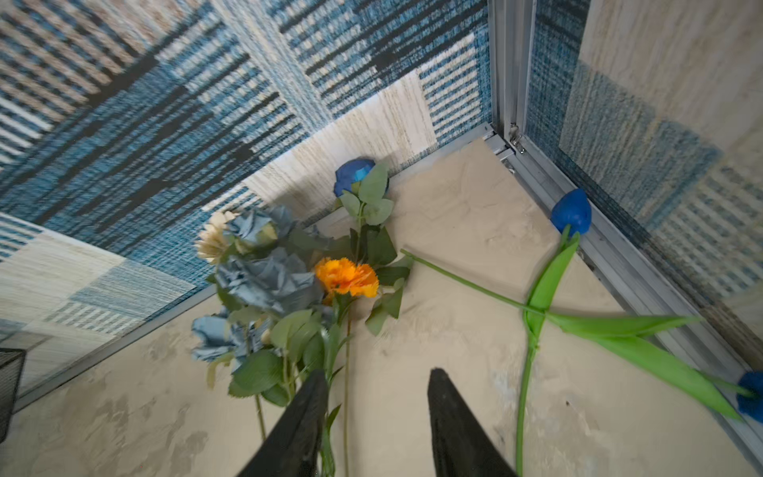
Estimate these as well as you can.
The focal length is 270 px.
After rotating the frame by 180°, which direction from the orange bloom, right or left, would you look to find the long leaf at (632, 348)? Left
After spinning the image half a turn, is the long leaf on the right-hand side? No
